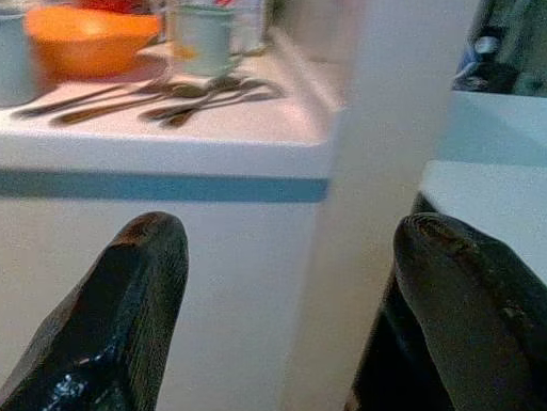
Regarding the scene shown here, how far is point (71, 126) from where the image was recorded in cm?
36.9

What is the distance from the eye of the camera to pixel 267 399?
59.9cm

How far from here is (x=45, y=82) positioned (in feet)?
1.50

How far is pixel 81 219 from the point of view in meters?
0.41

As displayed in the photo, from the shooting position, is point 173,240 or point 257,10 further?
point 257,10

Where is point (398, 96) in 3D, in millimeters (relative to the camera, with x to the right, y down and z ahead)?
(107, -94, 373)

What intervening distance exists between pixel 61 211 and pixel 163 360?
14.53 inches

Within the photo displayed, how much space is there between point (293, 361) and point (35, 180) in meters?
0.37

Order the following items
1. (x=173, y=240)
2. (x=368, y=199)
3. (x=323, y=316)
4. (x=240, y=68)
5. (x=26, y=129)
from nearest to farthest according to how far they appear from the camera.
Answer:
(x=173, y=240) < (x=26, y=129) < (x=368, y=199) < (x=323, y=316) < (x=240, y=68)

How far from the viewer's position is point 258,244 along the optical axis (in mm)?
452

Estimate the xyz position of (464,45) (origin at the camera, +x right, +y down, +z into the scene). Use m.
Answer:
(0.157, -0.132, 0.355)

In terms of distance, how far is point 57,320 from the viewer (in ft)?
0.21

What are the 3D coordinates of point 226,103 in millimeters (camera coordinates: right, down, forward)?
(-51, -111, 465)

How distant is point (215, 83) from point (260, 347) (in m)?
0.33

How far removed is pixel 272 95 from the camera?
499 mm

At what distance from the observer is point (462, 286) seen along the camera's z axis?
0.08 m

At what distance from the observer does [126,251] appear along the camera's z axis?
7.7 centimetres

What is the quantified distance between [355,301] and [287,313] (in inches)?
3.16

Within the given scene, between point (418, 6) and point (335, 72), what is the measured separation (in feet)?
0.29

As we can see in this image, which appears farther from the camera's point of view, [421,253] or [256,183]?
[256,183]

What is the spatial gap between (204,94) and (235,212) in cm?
14.5

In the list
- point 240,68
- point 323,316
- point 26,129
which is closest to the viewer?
point 26,129

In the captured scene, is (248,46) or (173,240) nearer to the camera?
(173,240)
